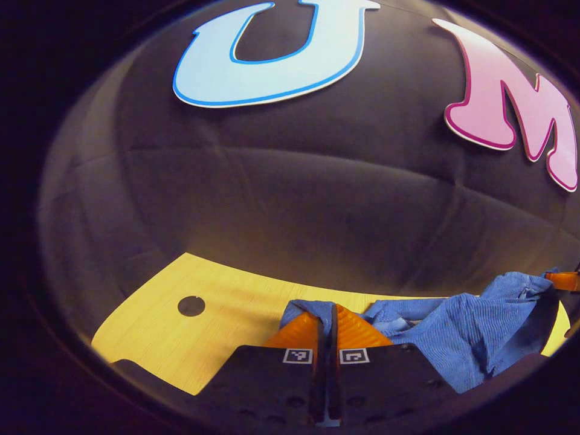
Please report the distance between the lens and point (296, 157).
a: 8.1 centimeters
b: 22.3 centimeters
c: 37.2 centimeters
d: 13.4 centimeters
b
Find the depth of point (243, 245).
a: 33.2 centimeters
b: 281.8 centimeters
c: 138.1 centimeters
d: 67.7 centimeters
a
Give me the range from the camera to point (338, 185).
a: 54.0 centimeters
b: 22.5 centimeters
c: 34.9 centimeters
b
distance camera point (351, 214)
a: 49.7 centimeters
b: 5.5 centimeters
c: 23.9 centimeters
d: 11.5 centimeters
c
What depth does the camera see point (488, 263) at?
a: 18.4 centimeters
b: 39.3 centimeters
a
